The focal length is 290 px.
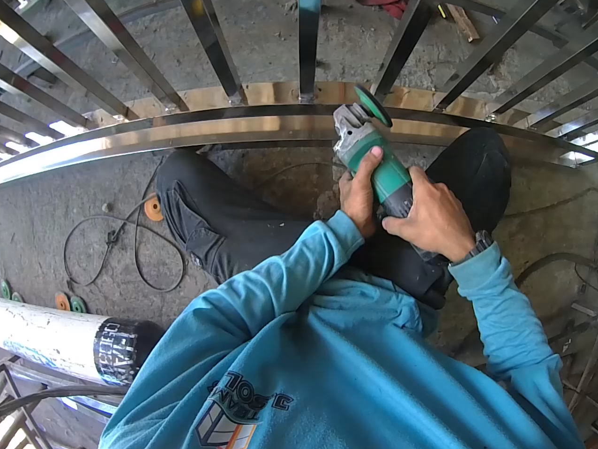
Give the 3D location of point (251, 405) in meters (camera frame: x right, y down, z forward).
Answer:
(-0.046, 0.163, 0.222)

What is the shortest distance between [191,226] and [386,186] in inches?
13.95

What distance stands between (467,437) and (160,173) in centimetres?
69.3

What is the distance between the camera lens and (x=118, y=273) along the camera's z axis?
0.787m

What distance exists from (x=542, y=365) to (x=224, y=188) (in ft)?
1.948

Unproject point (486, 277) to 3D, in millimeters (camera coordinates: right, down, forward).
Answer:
(222, 63, 287)

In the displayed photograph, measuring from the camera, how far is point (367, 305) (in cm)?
41.4

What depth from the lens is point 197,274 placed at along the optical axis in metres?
0.793

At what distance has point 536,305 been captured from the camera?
2.460ft

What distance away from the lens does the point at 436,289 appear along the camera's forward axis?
0.442m

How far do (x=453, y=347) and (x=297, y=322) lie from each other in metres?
0.662

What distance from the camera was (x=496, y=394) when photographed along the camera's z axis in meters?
0.201

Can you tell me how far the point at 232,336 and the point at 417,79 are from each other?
832 mm

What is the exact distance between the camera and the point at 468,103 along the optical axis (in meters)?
0.651

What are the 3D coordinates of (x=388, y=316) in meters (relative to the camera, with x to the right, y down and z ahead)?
(0.133, 0.138, 0.401)

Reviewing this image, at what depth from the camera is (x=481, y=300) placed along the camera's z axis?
1.005 ft

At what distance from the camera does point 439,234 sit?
32.3cm
